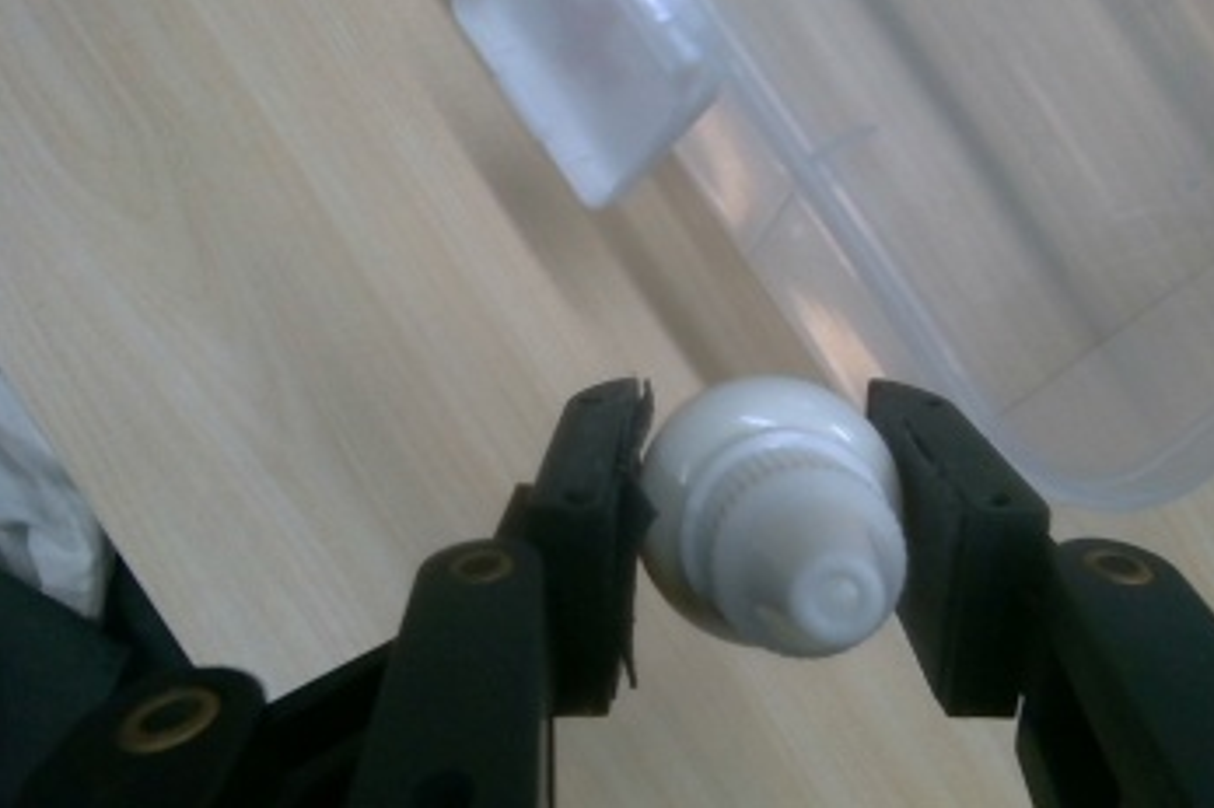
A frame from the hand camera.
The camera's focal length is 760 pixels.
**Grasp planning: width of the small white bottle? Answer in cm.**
2.5 cm

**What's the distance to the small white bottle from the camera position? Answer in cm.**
7.1 cm

